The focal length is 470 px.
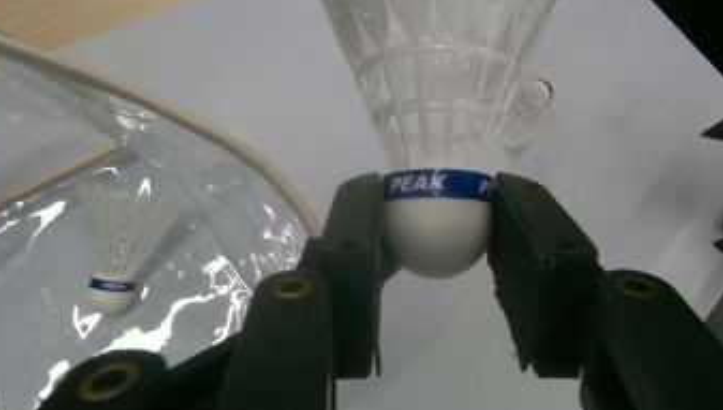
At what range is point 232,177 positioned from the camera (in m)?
0.361

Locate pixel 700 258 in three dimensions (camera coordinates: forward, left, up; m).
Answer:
(0.427, -0.327, -0.052)

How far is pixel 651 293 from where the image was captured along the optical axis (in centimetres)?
6.7

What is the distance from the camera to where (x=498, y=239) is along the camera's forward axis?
0.312ft

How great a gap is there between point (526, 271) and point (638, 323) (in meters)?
0.021

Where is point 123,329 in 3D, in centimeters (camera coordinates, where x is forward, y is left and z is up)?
(31.8, 15.5, -8.1)

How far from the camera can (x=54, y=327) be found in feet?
1.020

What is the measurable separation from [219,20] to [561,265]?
39.5 centimetres

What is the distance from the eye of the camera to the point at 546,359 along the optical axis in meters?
0.078

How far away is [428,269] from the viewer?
9.8 cm

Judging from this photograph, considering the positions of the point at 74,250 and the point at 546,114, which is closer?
the point at 74,250

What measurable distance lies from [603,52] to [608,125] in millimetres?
89

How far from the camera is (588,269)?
72 mm

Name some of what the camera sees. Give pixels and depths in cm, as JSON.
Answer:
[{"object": "held shuttlecock", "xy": [443, 89], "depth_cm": 9.1}]

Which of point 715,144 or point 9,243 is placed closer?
point 9,243

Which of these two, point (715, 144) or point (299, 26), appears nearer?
point (299, 26)

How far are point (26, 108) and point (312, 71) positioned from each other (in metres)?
0.209

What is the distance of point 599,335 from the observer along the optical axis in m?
0.068
